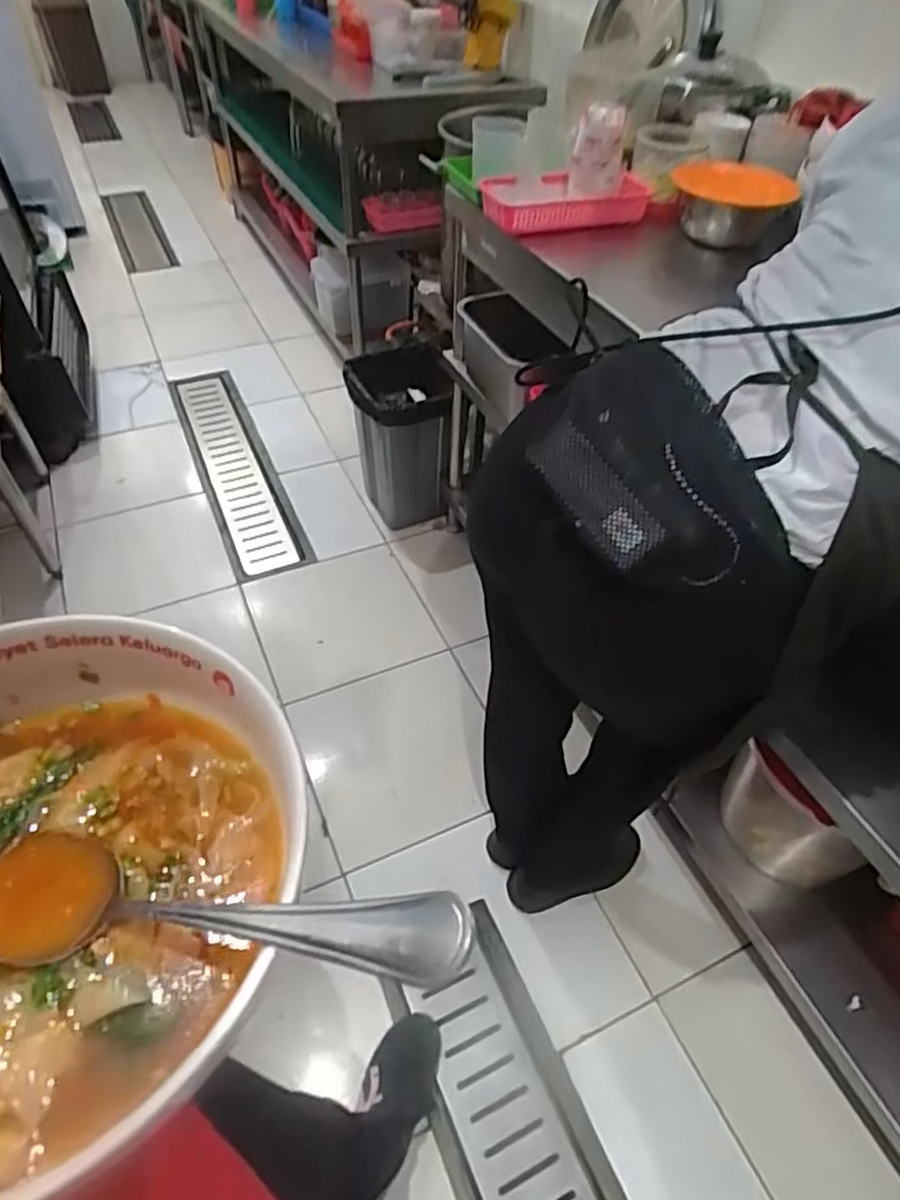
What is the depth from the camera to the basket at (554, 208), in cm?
131.7
